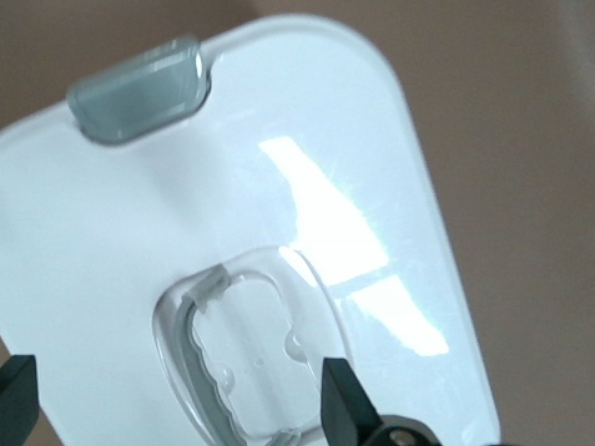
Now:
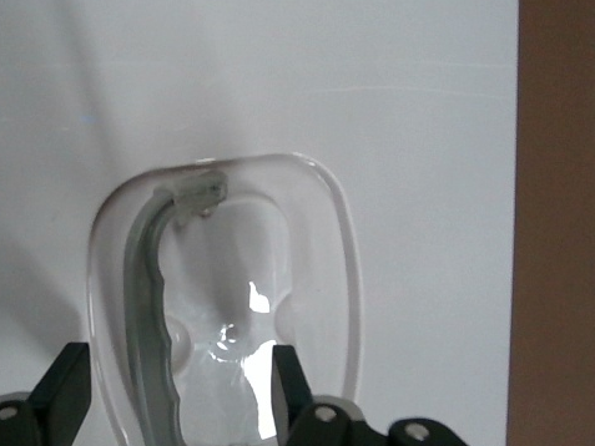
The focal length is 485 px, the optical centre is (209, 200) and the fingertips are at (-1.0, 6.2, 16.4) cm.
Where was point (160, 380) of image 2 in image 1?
[214, 405]
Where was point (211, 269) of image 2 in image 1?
[233, 329]
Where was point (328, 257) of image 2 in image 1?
[311, 298]
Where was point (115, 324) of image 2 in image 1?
[184, 377]
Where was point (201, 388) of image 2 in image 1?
[248, 399]
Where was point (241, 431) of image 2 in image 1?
[283, 420]
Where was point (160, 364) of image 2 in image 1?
[212, 395]
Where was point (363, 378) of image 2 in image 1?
[357, 362]
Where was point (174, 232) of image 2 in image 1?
[202, 314]
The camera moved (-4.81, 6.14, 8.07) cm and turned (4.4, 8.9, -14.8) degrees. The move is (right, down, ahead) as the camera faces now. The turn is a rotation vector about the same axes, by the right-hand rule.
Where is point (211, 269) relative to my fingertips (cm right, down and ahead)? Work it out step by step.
Same point in image 1: (233, 329)
Lens distortion: small
With the camera's turn undone = (233, 329) rotated by (-4.4, -8.9, 14.8) degrees = (118, 363)
Shift in y = 363 − 269 = 94 px
Pixels from centre = 363 − 200 = 163 px
Depth = (focal length × move down − pixels from centre × move ahead) / shift = (485 × 6.14 − 163 × 8.07) / 94 = (2977.9 − 1315.41) / 94 = 1662.49 / 94 = 17.7 cm
Right of the camera = (x − centre x) × depth / focal length = (211 − 209) × 17.7 / 485 = 0.1 cm
Down from the camera = (y − centre y) × depth / focal length = (269 − 200) × 17.7 / 485 = 2.5 cm
Offset = (right, down, depth) − fingertips = (0.1, 2.5, 17.7) − (-1.0, 6.2, 16.4) = (1.1, -3.7, 1.3) cm
Would the fingertips close on that exact spot? no
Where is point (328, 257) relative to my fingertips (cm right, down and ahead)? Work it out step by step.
Same point in image 1: (311, 298)
Lens distortion: small
With the camera's turn undone = (311, 298) rotated by (-4.4, -8.9, 14.8) degrees = (203, 349)
Shift in x = 203 − 328 = -125 px
Pixels from centre = 203 − 209 = -6 px
Depth = (focal length × move right − pixels from centre × move ahead) / shift = (485 × (-4.81) − (-6) × 8.07) / (-125) = (-2332.85 − (-48.42)) / (-125) = -2284.43 / (-125) = 18.3 cm
Right of the camera = (x − centre x) × depth / focal length = (328 − 209) × 18.3 / 485 = 4.5 cm
Down from the camera = (y − centre y) × depth / focal length = (257 − 200) × 18.3 / 485 = 2.2 cm
Offset = (right, down, depth) − fingertips = (4.5, 2.2, 18.3) − (-1.0, 6.2, 16.4) = (5.5, -4.0, 1.9) cm
Would the fingertips close on that exact spot? no
